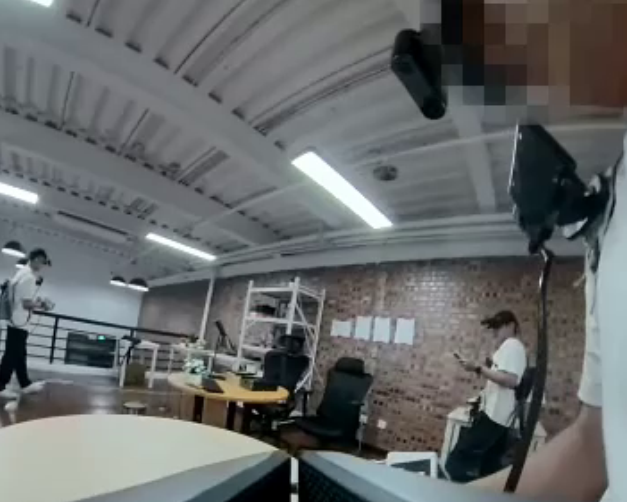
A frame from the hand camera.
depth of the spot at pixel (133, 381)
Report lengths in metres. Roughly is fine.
2.8 m

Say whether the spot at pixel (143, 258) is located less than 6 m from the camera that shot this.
yes

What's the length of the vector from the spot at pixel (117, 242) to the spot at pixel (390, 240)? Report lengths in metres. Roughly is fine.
3.5 m

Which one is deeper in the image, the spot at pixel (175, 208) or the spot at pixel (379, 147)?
the spot at pixel (175, 208)

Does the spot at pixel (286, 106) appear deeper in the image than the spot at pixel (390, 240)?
no

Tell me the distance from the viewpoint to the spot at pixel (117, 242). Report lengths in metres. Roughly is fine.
3.3 m

